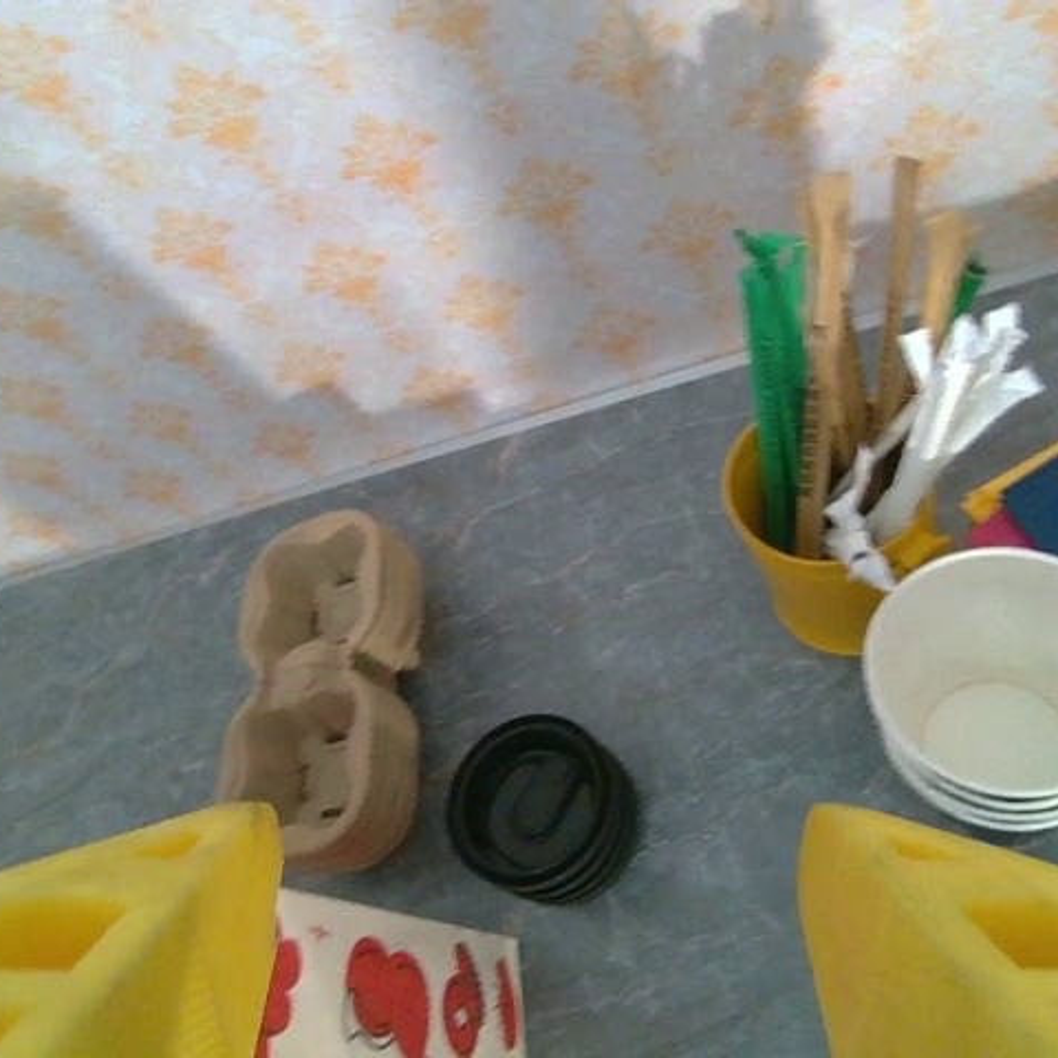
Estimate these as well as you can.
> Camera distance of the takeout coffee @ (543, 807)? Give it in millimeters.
447 mm
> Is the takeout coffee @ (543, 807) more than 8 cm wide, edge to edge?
Yes
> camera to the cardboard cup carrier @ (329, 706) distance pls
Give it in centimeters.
50.9 cm
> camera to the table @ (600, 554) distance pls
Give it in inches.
22.4 in
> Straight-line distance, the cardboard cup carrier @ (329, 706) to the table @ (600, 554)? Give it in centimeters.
19.6 cm
